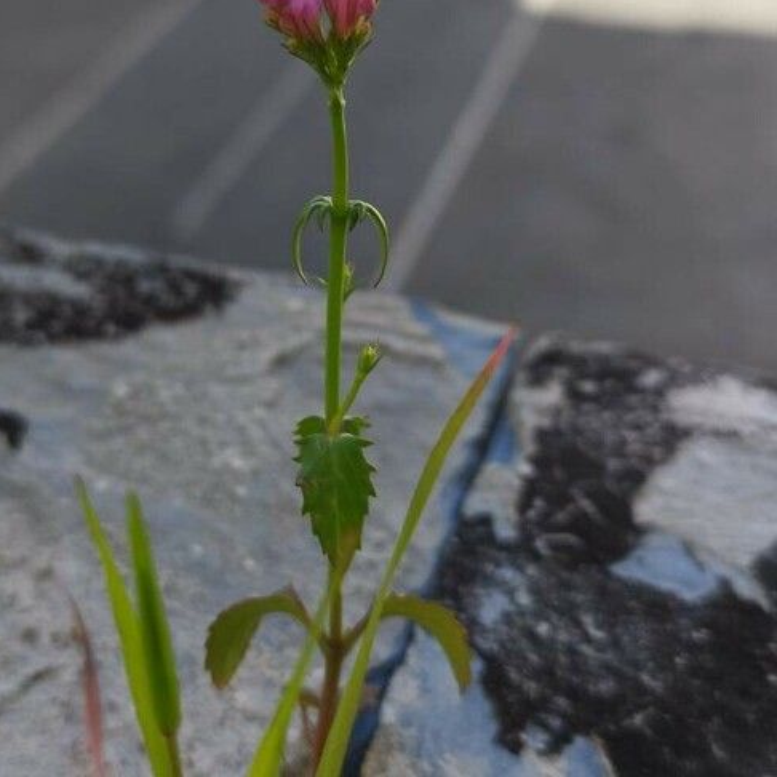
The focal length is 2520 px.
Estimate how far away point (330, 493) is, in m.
0.349
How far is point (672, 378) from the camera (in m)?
0.509
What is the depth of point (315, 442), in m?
0.352
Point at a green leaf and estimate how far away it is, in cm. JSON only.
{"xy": [395, 560], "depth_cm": 34.1}
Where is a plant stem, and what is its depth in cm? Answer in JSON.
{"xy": [336, 392], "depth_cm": 35.8}
